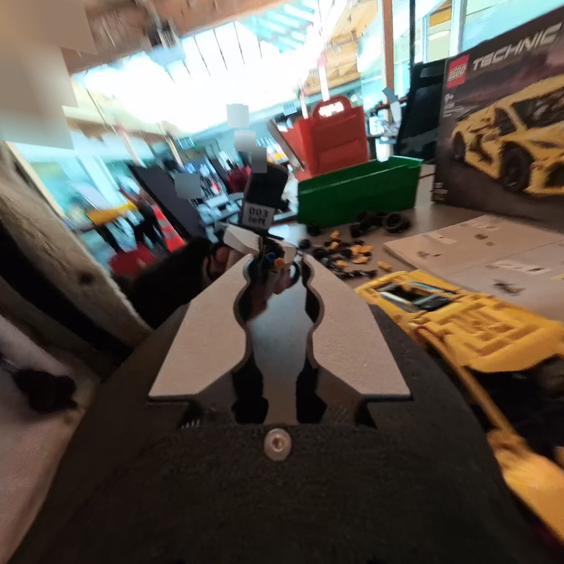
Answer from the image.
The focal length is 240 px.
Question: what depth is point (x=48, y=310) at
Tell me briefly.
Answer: Along the camera's viewing axis, point (x=48, y=310) is 243 millimetres out.

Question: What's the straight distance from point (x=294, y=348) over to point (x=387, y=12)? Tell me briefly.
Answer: The estimated distance from point (x=387, y=12) to point (x=294, y=348) is 5876 millimetres.

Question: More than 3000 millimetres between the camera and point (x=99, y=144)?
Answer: yes

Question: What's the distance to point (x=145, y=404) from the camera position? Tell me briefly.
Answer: The z-distance from the camera to point (x=145, y=404) is 61 millimetres.

